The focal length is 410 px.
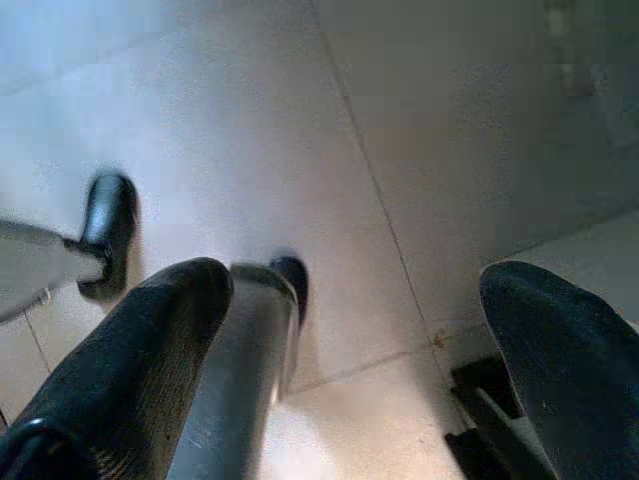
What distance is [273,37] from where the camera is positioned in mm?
534

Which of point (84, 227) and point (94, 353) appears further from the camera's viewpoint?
point (84, 227)

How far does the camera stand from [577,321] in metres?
0.070

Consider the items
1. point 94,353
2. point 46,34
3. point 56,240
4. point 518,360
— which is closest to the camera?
point 94,353

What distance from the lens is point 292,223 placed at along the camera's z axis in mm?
579

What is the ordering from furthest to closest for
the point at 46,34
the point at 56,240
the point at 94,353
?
the point at 46,34 > the point at 56,240 > the point at 94,353

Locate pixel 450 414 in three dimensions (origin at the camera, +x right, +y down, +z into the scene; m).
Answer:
(0.205, 0.281, 0.640)

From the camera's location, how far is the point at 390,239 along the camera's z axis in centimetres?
58.9

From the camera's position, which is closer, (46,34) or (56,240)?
(56,240)

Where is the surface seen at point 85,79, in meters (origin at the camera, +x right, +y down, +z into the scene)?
(-0.317, -0.212, 0.540)

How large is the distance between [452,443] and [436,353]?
12.9 cm

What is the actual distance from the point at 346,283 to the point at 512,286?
1.688 ft

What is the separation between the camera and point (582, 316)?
70 millimetres

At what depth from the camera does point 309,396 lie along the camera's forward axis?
62.2 cm

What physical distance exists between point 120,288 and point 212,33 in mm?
373

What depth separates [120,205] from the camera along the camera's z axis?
0.563m

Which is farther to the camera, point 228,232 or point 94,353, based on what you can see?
point 228,232

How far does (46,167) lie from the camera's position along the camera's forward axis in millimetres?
555

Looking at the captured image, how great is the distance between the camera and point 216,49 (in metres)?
0.536

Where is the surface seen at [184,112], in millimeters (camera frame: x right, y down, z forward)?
(-187, -170, 551)

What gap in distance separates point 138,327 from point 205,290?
0.022 m

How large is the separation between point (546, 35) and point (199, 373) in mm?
641

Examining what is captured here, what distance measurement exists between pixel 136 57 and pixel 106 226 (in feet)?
0.758
